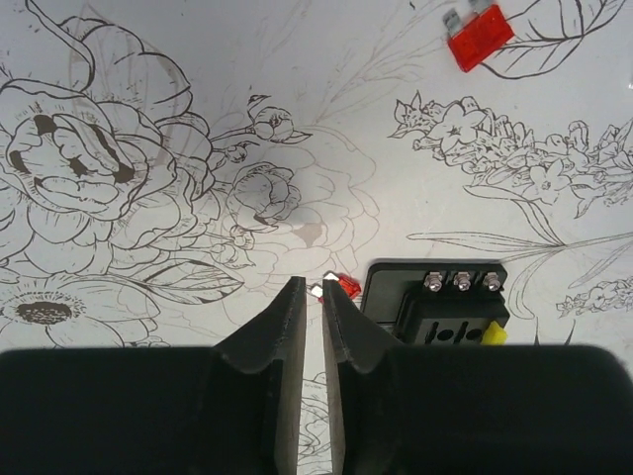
**Question:** Estimate the true distance between point (170, 447) and point (212, 235). I need it in centimeters.
**Answer:** 13.3

**Question:** Estimate the distance between the camera and point (456, 106). I need it in centimeters.
**Answer:** 14.5

**Question:** How far are point (566, 51) and point (75, 188) from each other in centimeters?
**Answer:** 18.9

**Question:** How far apart, point to point, are point (173, 334) and point (200, 202) in centimeters?
**Answer:** 8.0

**Question:** In this image, is point (75, 188) over 10cm away from the camera?
**Answer:** yes

**Question:** is the camera less than 20cm away from point (566, 51)
**Answer:** yes

**Question:** Guess how far point (170, 447) is from the lens. I need it in centimeters.
**Answer:** 3.8

**Question:** Depth reading at point (200, 202) in centimeters?
**Answer:** 15.6

